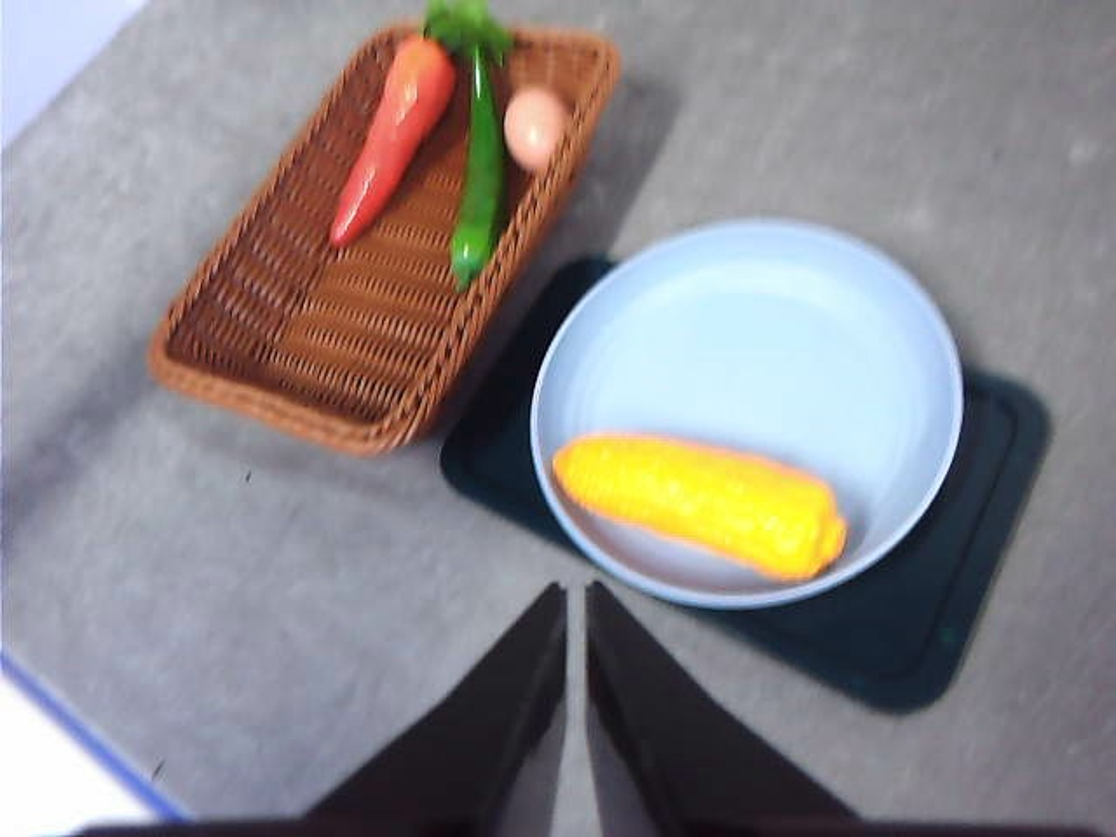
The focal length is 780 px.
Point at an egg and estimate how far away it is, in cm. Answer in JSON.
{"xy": [536, 128], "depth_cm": 47.0}
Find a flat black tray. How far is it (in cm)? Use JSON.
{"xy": [949, 593], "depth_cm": 33.1}
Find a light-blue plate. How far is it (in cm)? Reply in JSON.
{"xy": [750, 330], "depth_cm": 41.3}
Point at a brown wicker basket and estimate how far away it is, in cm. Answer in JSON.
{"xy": [330, 330], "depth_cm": 48.8}
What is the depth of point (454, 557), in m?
0.406
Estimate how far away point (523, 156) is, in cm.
47.3
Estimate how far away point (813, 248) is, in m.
0.401
